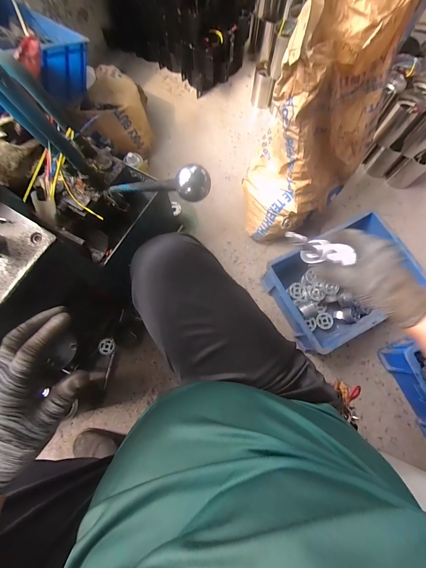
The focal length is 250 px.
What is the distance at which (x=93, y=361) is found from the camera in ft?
2.71

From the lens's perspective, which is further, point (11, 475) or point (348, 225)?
point (348, 225)

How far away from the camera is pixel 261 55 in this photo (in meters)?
1.10

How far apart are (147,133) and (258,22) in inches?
25.52

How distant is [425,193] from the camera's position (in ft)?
3.19

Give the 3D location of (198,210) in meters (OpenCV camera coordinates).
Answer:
(-0.055, -0.271, 0.944)

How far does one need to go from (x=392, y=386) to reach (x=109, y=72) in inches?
53.51

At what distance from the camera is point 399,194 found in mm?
978

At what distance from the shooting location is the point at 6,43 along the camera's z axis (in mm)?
601

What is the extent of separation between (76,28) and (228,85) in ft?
2.04

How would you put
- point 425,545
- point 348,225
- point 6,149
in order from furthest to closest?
point 348,225, point 6,149, point 425,545

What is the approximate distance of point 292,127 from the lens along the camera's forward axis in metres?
0.55

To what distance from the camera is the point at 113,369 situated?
79.7cm

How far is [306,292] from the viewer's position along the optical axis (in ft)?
2.67

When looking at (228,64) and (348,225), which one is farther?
(228,64)

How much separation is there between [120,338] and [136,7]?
123.5 centimetres

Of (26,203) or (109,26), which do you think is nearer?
(26,203)

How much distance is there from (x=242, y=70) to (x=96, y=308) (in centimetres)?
118.0

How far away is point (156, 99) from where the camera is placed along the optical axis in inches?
42.40

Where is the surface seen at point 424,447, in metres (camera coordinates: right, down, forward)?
(0.631, 0.489, 0.763)

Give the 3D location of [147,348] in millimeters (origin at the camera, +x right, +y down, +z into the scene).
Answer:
(-208, 205, 803)

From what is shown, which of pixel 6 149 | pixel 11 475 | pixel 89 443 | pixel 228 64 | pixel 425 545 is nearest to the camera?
pixel 425 545

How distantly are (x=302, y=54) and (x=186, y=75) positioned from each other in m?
0.80
